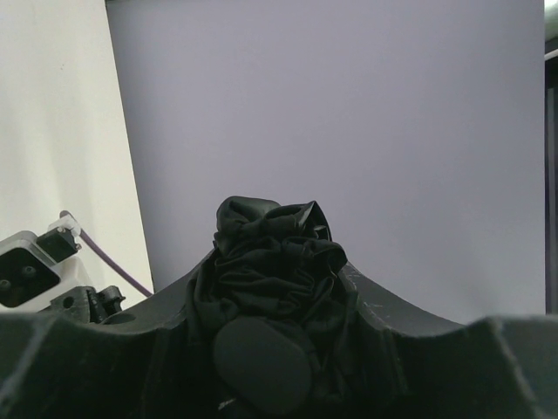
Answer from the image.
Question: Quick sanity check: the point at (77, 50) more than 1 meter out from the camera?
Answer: Nope

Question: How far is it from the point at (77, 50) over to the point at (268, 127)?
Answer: About 0.390 meters

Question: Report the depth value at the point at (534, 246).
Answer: About 0.819 meters

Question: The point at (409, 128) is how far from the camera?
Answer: About 0.782 meters

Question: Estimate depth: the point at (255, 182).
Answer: About 0.804 meters

